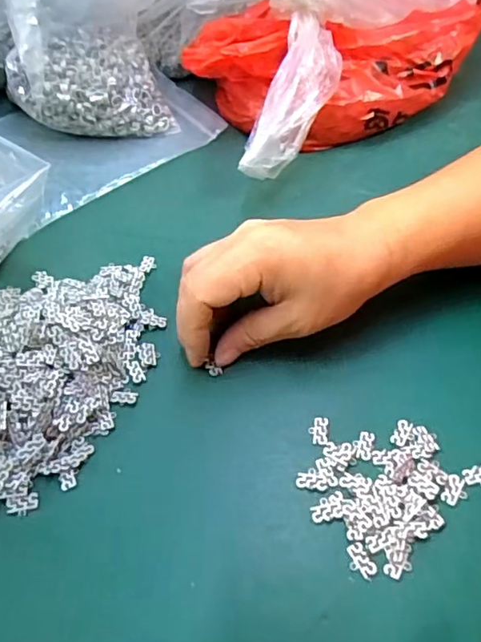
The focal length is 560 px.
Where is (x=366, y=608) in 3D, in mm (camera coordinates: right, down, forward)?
(56, 127, 262)

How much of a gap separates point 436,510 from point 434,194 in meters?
0.16

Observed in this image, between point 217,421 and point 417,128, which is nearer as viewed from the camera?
point 217,421

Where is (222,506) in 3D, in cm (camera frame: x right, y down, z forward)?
(-0.9, 9.1, 29.0)

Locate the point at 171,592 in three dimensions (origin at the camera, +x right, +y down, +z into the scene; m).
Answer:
(-0.031, 0.123, 0.270)

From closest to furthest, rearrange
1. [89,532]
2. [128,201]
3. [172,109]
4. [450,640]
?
1. [450,640]
2. [89,532]
3. [128,201]
4. [172,109]

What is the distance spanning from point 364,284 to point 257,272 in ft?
0.19

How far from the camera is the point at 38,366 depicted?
0.31 meters

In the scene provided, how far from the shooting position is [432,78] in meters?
0.42

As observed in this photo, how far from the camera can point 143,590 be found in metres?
0.27

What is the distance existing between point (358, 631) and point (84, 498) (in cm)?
14.3

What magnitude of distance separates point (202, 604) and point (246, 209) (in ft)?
0.81

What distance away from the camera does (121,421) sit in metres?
0.32

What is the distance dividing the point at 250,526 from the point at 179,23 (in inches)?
15.79

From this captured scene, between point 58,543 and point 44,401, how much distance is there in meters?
0.07

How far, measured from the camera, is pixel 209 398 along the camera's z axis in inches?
12.59

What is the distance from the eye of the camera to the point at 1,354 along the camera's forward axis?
30.8 cm

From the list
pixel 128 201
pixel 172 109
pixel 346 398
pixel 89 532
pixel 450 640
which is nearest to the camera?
pixel 450 640

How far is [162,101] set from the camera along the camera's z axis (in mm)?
460

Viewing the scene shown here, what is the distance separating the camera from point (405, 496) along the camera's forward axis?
282mm

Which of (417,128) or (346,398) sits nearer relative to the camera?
(346,398)

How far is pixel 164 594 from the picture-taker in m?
0.27

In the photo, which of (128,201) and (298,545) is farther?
(128,201)
